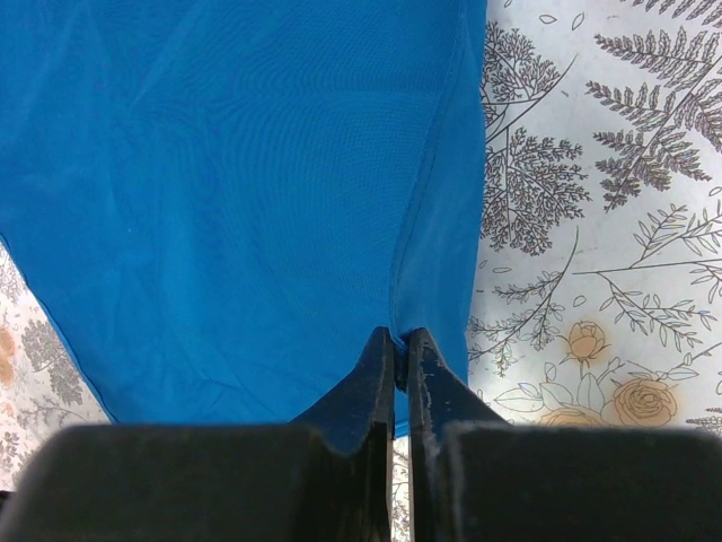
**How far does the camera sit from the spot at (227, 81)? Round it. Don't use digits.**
Eleven inches.

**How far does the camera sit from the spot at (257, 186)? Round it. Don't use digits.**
Twelve inches.

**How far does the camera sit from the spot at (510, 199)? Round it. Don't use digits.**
Nine inches.

